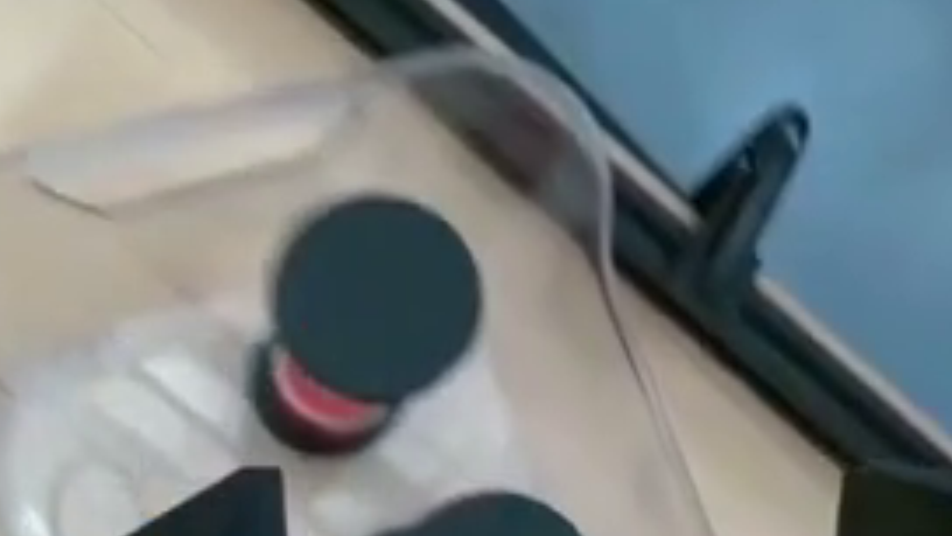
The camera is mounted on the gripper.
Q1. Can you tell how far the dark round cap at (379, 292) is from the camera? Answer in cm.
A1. 24.5 cm

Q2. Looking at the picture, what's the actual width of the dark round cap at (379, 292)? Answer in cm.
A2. 4.4 cm

